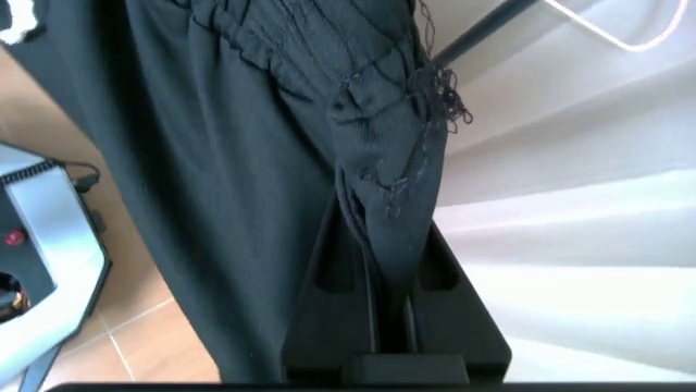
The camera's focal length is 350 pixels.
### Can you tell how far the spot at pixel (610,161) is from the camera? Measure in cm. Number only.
51.6

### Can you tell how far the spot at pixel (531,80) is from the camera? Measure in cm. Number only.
59.1

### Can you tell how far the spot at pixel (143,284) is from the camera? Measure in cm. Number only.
101.4

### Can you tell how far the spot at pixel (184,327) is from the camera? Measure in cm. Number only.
105.0

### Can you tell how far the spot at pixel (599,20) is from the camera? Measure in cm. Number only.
47.2

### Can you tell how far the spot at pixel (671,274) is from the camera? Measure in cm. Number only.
50.7

